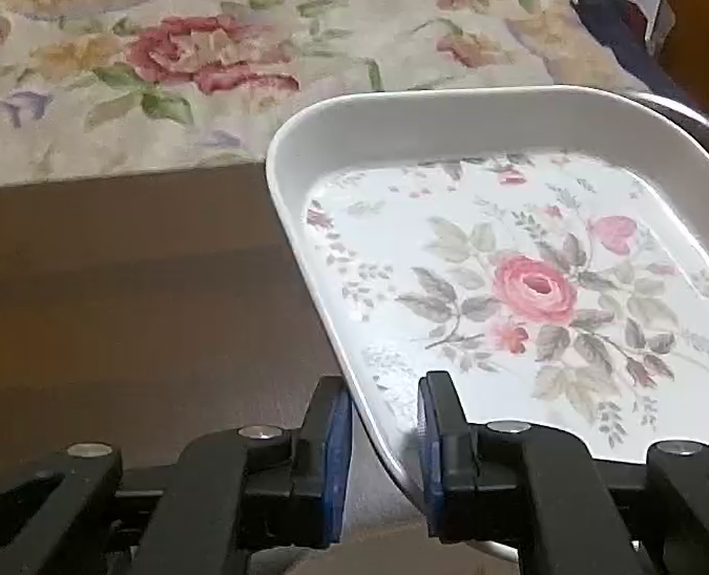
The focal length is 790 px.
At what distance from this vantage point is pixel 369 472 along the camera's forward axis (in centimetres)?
30.6

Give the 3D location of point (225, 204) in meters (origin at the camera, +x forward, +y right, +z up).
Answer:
(0.427, -0.071, 0.045)

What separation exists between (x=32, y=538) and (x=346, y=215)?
0.500 feet

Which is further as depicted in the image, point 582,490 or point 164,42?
point 164,42

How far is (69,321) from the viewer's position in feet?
1.154

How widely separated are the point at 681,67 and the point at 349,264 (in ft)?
6.854

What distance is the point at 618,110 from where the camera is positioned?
0.252 meters

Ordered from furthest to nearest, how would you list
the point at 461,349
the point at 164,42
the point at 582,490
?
the point at 164,42, the point at 461,349, the point at 582,490

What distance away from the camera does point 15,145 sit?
0.923 metres

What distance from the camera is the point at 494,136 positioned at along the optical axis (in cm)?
24.7

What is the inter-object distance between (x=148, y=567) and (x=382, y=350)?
121mm

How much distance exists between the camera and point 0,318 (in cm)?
34.8

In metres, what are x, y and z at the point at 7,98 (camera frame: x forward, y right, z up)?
(1.008, -0.494, 0.258)

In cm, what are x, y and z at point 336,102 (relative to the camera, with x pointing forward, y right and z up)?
(22.1, -0.5, 5.3)

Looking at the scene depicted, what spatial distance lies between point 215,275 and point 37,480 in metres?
0.295

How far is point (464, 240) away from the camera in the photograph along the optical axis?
8.62 inches

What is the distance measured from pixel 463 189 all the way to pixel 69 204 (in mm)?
266

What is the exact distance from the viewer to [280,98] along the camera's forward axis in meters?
1.084

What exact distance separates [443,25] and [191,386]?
3.768 ft

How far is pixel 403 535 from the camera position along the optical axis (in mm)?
280

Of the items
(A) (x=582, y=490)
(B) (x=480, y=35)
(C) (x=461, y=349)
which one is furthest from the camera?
(B) (x=480, y=35)

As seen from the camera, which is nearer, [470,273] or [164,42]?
[470,273]

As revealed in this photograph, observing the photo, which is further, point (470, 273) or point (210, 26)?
point (210, 26)
